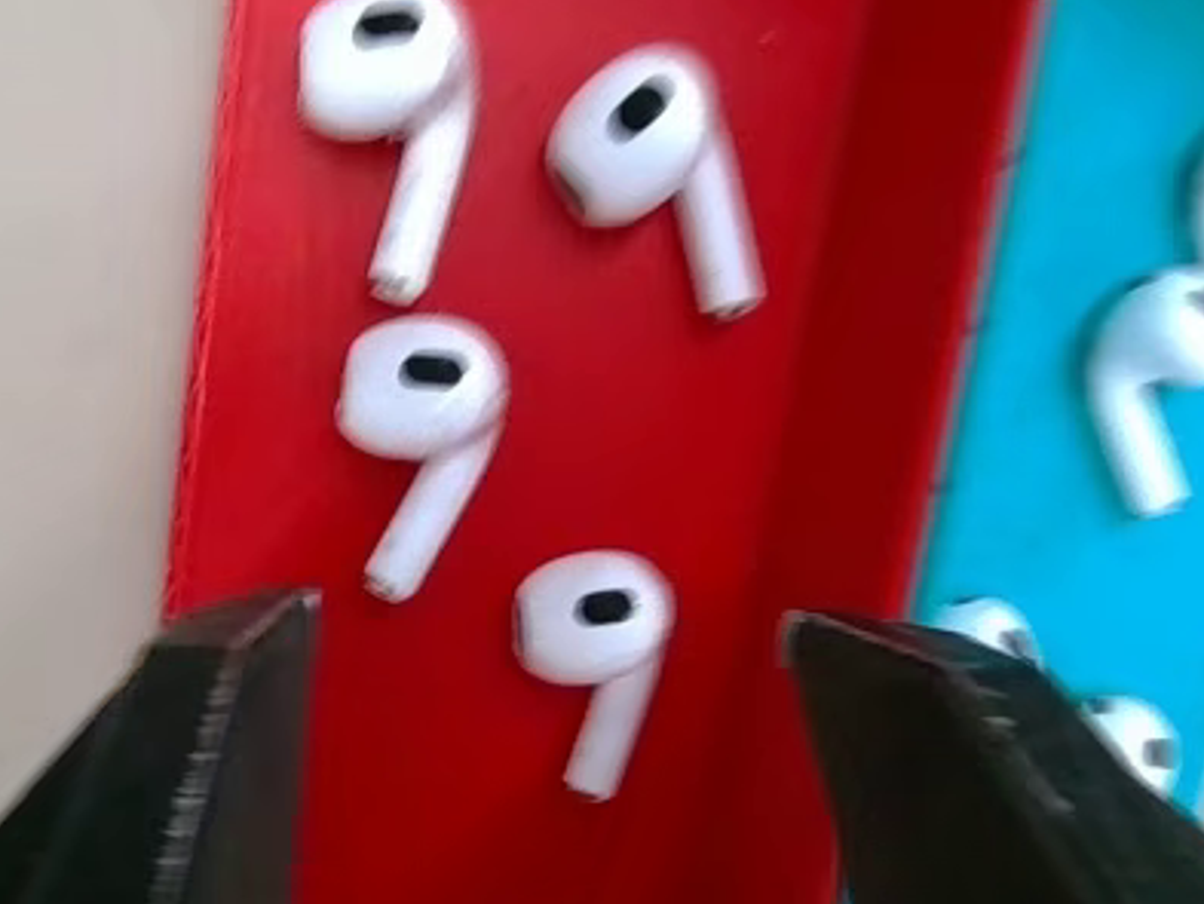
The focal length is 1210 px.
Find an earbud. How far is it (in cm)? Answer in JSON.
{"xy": [641, 139], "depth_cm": 12.7}
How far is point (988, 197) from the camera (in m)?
0.118
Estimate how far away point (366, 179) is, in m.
0.133
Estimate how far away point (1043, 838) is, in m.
0.067
